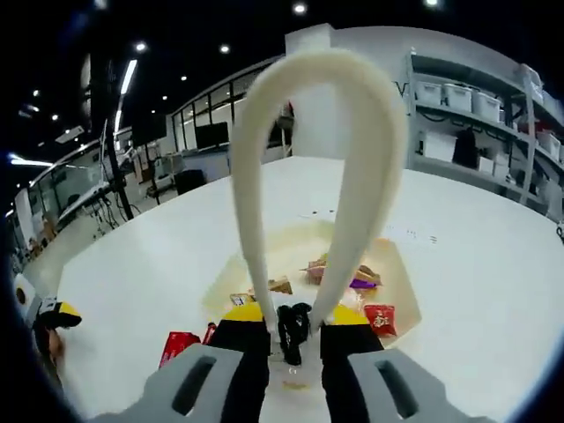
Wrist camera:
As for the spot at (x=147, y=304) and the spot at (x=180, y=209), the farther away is the spot at (x=180, y=209).
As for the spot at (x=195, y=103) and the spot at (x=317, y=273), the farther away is the spot at (x=195, y=103).
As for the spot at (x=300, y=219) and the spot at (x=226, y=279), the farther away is the spot at (x=300, y=219).
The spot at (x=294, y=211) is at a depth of thirty-nine centimetres.
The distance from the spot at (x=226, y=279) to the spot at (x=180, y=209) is thirty-seven centimetres.
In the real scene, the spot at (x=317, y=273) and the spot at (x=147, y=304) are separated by twenty-three centimetres, point to point.
